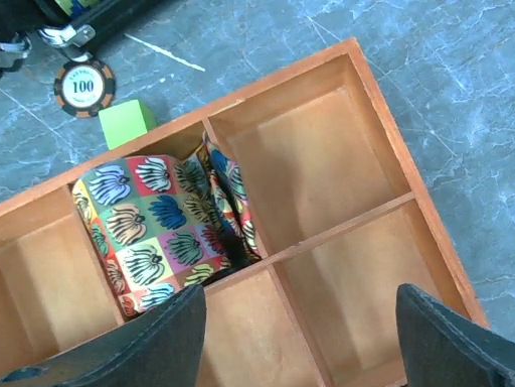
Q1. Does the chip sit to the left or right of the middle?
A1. Left

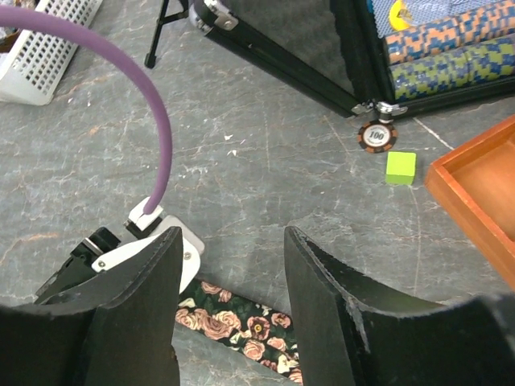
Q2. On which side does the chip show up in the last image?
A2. Right

